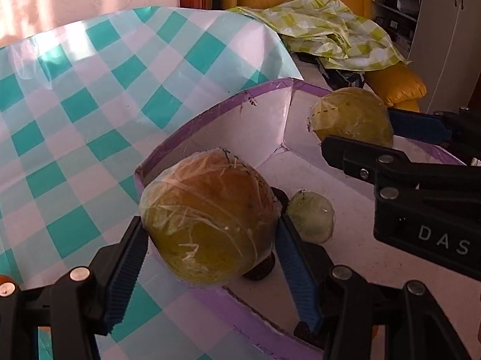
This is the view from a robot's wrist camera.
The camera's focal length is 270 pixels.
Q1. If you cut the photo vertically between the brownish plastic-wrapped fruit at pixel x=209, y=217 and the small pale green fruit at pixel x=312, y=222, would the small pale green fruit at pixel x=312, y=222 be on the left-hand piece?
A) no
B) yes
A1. A)

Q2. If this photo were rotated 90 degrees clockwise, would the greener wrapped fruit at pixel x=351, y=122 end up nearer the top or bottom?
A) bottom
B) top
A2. A)

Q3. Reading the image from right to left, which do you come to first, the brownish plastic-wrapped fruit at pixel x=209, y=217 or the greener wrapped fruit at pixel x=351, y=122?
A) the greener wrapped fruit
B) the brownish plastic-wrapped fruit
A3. A)

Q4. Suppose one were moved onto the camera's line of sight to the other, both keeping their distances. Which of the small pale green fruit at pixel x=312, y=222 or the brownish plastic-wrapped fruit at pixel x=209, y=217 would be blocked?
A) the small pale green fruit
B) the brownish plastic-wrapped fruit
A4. A)

